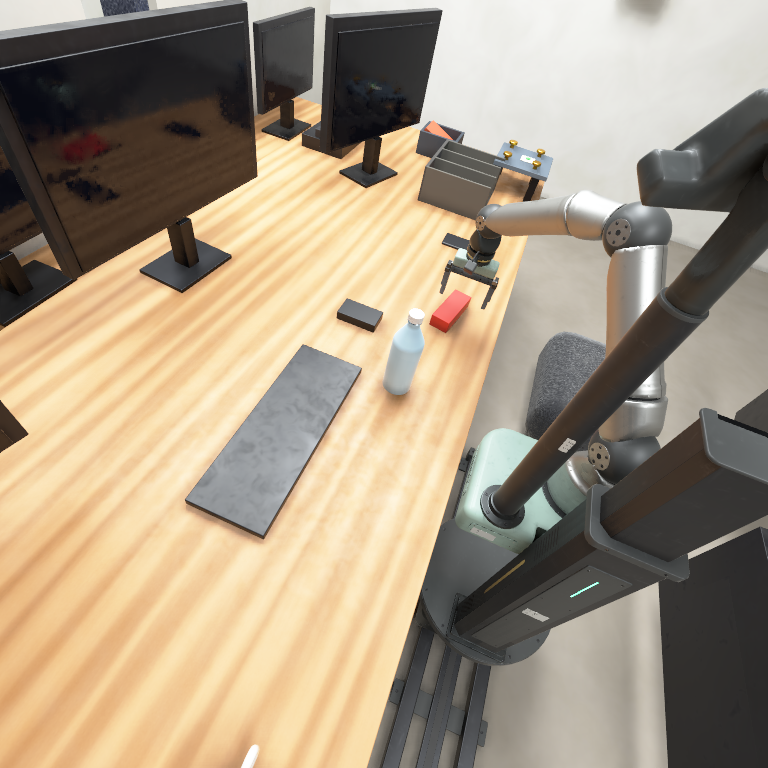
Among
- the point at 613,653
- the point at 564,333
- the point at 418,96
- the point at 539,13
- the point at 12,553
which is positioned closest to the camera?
the point at 12,553

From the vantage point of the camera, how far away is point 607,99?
2994 millimetres

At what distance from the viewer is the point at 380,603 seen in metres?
0.738

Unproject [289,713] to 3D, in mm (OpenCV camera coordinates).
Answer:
(-137, 476, 626)

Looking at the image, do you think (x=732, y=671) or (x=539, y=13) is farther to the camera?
(x=539, y=13)

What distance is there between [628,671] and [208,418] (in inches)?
60.62

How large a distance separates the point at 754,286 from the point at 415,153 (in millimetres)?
2912

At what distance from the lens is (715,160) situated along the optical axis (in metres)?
0.372

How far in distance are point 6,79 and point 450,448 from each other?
38.70 inches

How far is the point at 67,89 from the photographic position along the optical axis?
28.68 inches

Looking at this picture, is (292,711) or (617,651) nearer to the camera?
(292,711)

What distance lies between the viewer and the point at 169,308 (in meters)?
1.091

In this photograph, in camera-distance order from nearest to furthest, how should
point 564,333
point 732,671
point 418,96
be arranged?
1. point 732,671
2. point 418,96
3. point 564,333

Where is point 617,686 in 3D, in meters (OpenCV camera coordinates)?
(0.745, 0.966, 1.383)

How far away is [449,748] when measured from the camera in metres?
1.216

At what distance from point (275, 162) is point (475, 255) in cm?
105.9

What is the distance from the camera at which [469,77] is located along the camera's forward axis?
10.467 feet

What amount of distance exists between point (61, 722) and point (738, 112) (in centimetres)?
101.3

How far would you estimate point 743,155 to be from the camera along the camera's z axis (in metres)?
0.363

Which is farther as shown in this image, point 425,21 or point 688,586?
point 425,21

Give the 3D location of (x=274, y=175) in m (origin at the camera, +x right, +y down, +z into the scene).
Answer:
(-0.404, -0.769, 1.599)

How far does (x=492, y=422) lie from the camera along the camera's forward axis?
78.05 inches

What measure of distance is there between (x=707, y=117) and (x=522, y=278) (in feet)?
5.486
